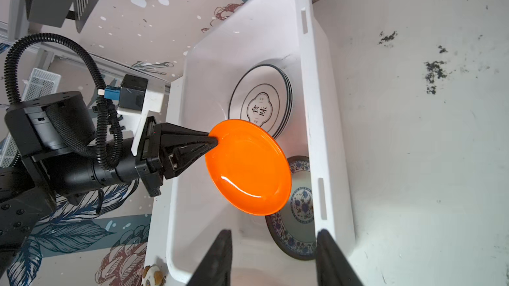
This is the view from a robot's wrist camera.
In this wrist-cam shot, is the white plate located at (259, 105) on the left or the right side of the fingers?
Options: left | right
left

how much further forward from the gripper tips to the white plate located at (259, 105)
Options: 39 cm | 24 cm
39 cm

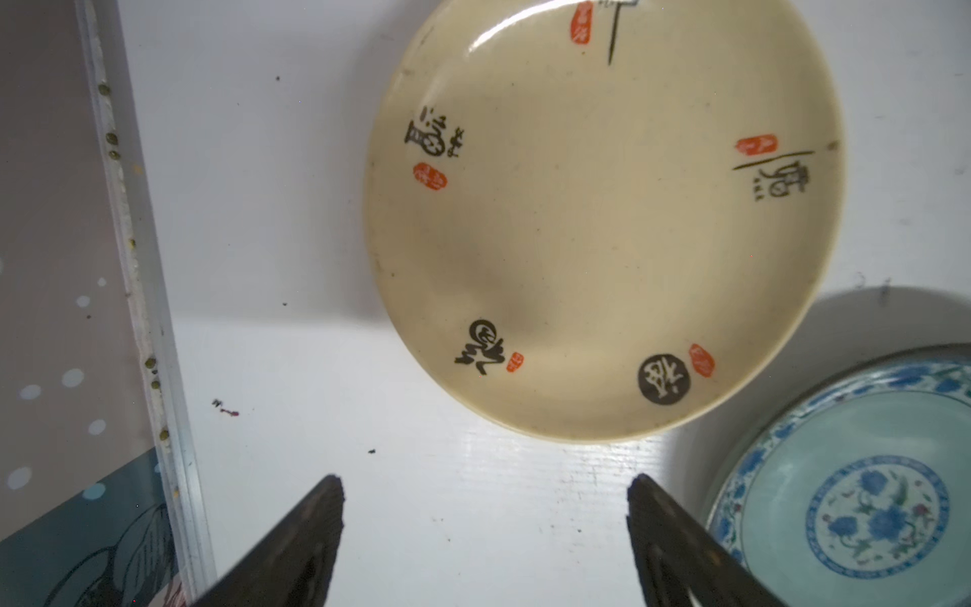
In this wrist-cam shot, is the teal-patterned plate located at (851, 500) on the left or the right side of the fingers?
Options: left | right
right

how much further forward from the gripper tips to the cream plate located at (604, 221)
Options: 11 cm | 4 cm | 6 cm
6 cm

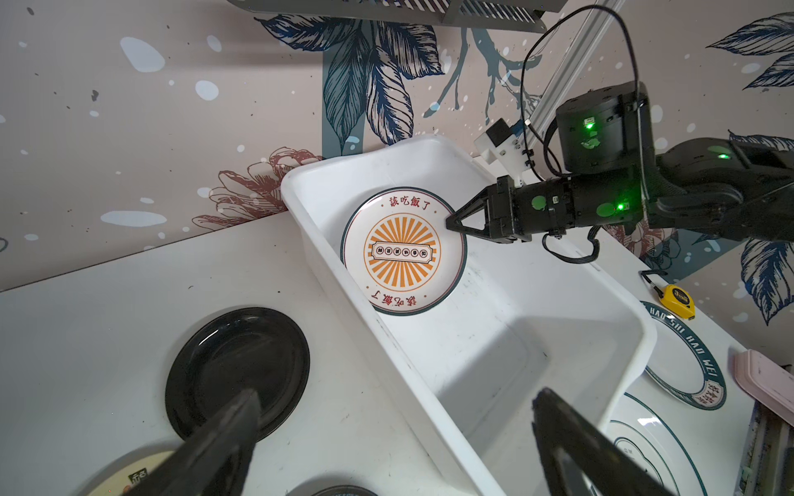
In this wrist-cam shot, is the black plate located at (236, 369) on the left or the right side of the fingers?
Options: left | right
left

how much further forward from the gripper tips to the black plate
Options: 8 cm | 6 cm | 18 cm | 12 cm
18 cm

